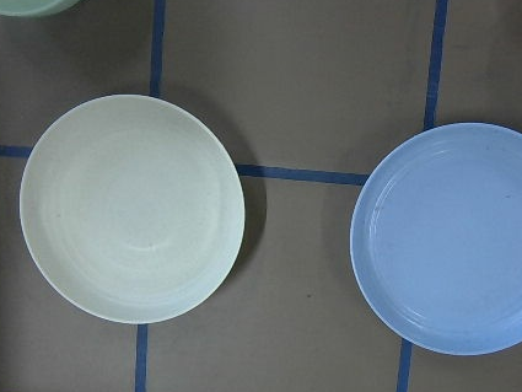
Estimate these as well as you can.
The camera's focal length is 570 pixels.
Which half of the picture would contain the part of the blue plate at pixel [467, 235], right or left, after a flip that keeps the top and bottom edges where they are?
left
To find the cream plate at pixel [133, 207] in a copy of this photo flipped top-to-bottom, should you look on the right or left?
left
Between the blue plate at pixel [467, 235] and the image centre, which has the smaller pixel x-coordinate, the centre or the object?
the centre
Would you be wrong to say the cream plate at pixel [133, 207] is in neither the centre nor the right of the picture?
no
